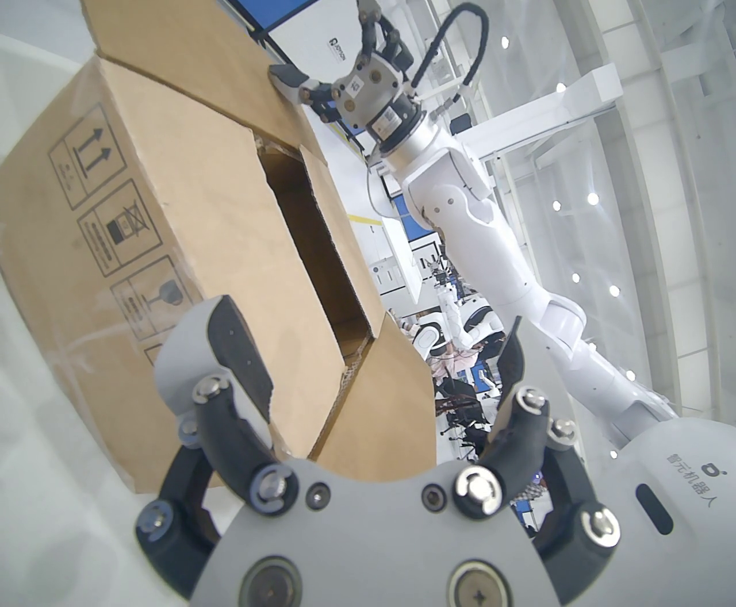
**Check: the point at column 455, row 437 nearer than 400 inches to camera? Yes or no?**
yes

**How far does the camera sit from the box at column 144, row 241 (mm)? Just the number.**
127

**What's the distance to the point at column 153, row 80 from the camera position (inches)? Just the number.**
5.2

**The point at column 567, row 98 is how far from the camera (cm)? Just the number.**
395.6

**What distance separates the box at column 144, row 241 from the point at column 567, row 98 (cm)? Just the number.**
579.1

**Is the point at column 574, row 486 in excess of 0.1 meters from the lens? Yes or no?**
no

